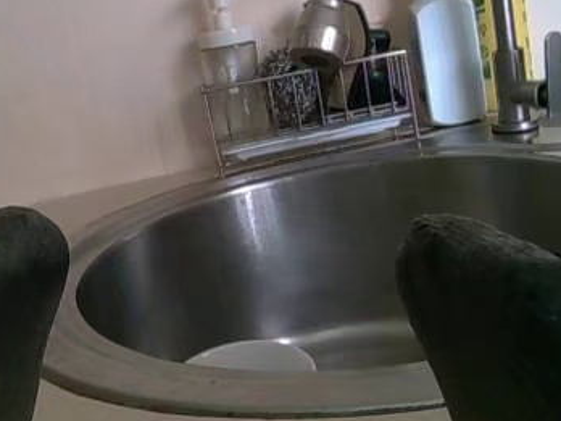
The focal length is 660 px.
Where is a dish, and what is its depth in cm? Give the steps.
Pixel: (252, 354)
Opposite edges: (192, 356), (311, 356)
Span in the image = 311 − 192 = 119 px
Real span ≈ 9.7 cm
Depth = focal length × real span ÷ span in the image = 660 × 9.7 ÷ 119 = 53.8 cm
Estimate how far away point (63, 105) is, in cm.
68.8
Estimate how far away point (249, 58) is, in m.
0.643
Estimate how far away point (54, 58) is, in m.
0.679
